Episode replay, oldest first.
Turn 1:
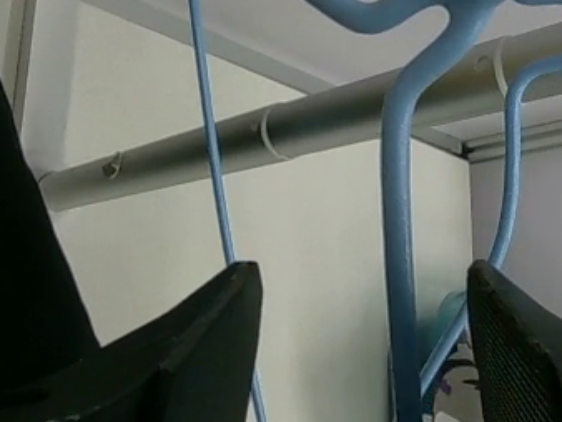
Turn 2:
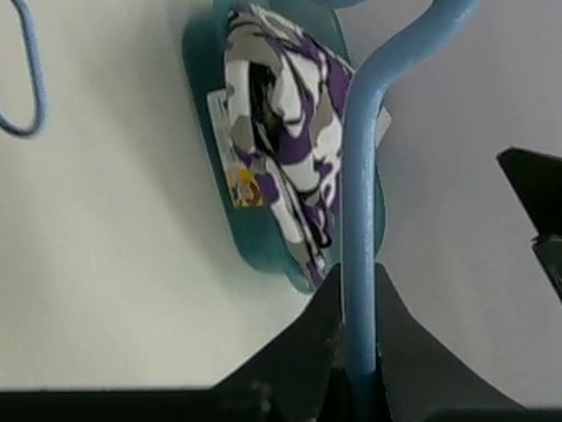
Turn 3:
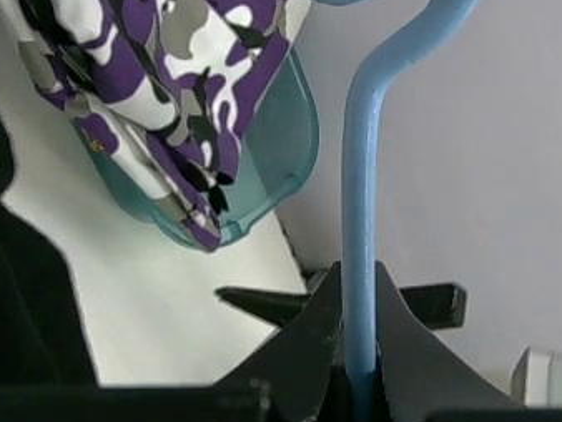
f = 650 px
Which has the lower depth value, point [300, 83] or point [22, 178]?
point [22, 178]
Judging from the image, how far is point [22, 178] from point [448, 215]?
~41.1 centimetres
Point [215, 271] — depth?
~67.7 centimetres
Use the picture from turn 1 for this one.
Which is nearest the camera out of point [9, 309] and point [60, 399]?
point [60, 399]
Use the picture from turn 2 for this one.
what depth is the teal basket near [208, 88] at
~70.5 centimetres
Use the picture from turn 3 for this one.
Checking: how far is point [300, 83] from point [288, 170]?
~9.4 centimetres
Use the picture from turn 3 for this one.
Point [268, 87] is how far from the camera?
~68.4 centimetres
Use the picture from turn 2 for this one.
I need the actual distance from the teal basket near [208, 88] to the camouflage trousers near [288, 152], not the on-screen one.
~16.1 centimetres
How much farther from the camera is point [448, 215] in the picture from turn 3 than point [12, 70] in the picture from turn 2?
13.3 centimetres
